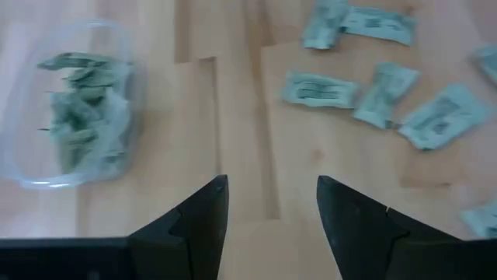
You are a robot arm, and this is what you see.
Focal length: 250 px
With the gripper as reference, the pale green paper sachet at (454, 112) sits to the right.
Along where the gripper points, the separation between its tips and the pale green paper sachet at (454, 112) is 0.08m.
